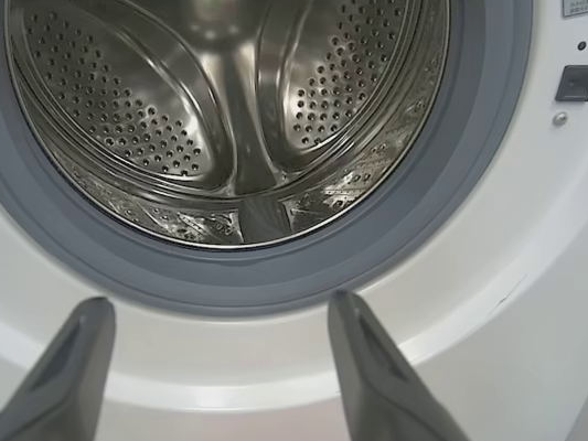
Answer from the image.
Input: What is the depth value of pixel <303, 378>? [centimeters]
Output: about 44.0 centimeters
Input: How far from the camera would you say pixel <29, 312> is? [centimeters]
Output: about 36.9 centimeters
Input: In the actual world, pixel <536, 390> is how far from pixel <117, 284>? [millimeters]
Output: about 339 millimeters
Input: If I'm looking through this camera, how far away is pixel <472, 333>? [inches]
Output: about 16.5 inches
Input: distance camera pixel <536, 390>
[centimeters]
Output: about 44.1 centimeters
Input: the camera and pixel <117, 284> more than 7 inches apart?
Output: yes
